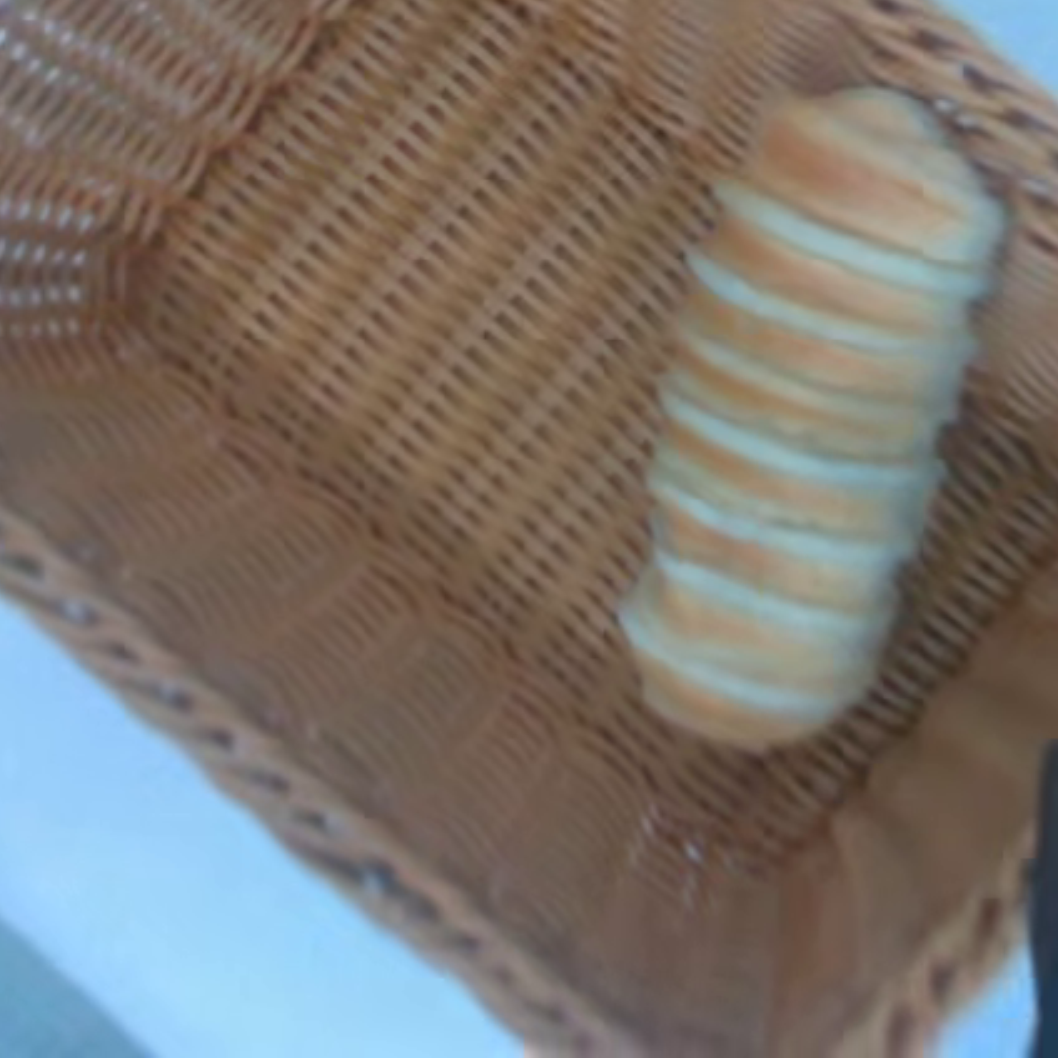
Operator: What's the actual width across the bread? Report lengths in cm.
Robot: 6.1
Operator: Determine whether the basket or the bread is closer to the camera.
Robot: bread
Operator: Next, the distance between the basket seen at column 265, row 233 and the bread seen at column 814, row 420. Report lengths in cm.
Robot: 16.2
